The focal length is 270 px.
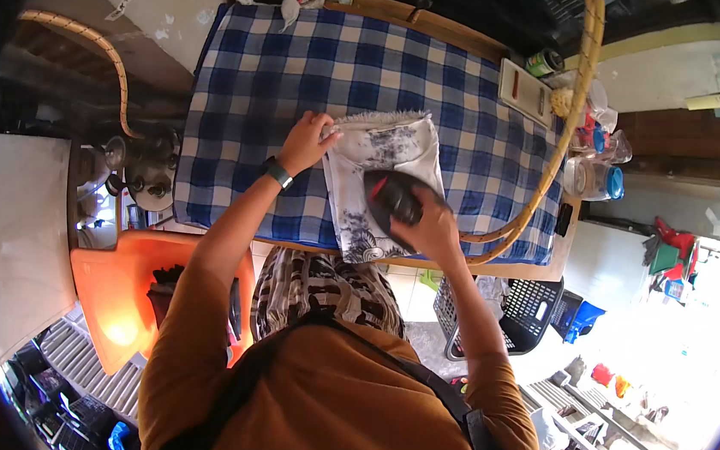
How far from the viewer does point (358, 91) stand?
1.617 feet

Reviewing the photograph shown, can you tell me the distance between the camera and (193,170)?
1.551 feet

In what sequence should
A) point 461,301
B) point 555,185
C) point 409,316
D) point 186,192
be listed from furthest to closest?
point 409,316, point 555,185, point 186,192, point 461,301

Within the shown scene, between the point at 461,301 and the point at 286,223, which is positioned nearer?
the point at 461,301

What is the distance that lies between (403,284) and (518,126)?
1.058m

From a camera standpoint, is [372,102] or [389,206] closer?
[389,206]

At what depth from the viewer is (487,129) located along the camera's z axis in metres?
0.561

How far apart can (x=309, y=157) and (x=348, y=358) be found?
32.8cm

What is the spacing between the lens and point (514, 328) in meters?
1.000

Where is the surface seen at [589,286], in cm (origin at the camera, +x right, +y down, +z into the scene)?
(173.8, 48.9, 140.7)

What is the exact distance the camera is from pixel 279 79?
0.466 meters

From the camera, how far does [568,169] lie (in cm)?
64.6

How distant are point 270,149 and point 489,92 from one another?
533mm

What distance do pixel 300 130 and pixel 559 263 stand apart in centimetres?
88.7

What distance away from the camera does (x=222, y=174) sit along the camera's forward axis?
482mm

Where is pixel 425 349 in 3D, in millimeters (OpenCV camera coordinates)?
(408, 798, 1517)

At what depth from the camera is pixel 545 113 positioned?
0.568 metres

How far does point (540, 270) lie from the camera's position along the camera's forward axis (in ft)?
2.342

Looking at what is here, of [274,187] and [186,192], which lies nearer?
[274,187]

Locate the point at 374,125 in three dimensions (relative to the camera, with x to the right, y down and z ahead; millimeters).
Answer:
(29, -199, 505)

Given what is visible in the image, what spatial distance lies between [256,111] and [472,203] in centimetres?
52.3

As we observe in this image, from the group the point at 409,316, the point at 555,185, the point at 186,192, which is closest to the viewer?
the point at 186,192

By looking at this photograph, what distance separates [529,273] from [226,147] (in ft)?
3.012
